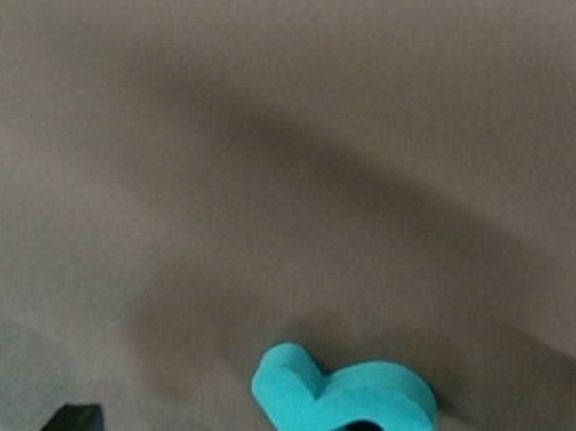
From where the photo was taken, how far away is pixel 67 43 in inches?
5.35

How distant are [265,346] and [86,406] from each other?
1.30 inches

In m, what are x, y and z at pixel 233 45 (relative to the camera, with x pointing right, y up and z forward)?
(-0.009, 0.027, 0.131)

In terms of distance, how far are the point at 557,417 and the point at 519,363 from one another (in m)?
0.013

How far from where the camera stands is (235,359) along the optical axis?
0.156 m

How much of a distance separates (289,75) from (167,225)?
0.113ft

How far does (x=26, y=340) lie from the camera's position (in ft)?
0.528

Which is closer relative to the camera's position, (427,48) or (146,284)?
(427,48)

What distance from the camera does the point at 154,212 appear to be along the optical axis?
146mm

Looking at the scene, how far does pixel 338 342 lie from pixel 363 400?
0.036 ft

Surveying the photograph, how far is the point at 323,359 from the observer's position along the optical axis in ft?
0.503

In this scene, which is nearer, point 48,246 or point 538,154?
point 538,154

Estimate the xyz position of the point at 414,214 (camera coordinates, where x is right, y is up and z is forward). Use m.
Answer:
(0.021, 0.000, 0.138)

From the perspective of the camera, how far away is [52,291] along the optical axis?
156 mm

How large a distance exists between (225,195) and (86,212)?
0.080ft

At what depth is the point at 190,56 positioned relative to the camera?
13.3 cm

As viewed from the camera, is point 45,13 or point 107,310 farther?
point 107,310

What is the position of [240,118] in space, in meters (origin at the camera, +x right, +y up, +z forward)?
(-0.008, 0.016, 0.136)

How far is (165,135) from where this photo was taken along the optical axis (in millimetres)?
140

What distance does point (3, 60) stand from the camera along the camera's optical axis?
0.139 m
